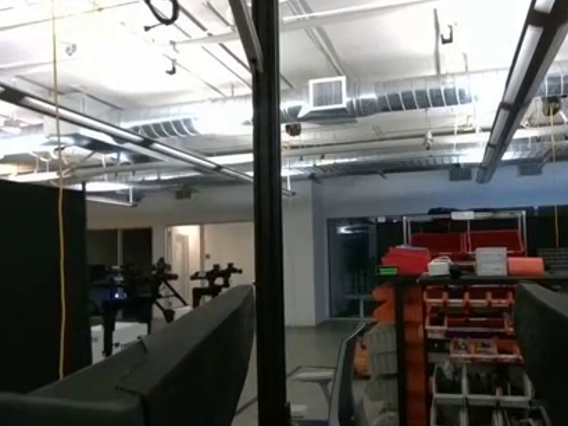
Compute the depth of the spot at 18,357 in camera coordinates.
Close to 2226mm.
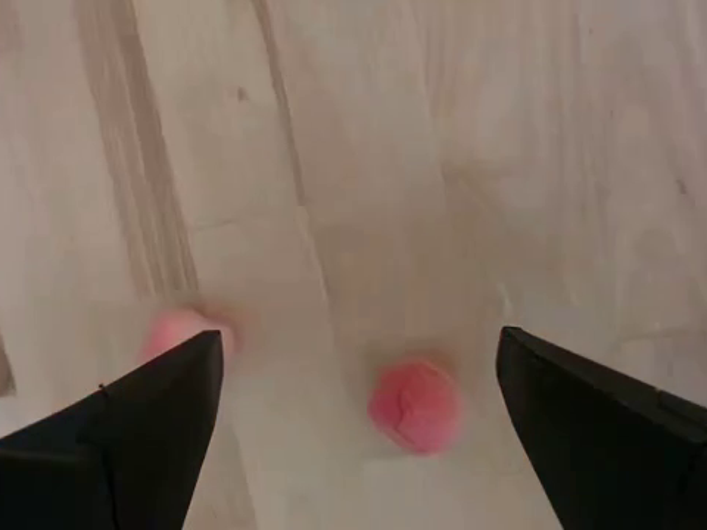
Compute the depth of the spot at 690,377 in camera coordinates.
Close to 166mm.
